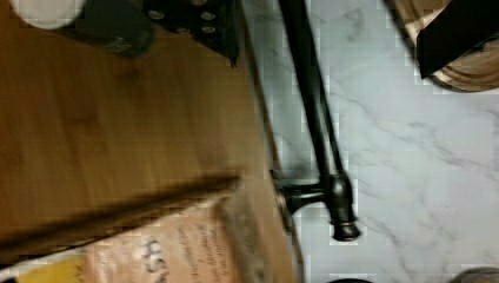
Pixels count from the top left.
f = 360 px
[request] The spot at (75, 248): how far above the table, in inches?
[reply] 6.5 inches.
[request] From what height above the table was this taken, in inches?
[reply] 15.1 inches.
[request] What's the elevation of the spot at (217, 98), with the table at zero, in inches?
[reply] 5.0 inches.
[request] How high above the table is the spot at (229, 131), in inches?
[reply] 5.0 inches.
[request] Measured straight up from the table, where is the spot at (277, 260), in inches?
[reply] 5.0 inches.
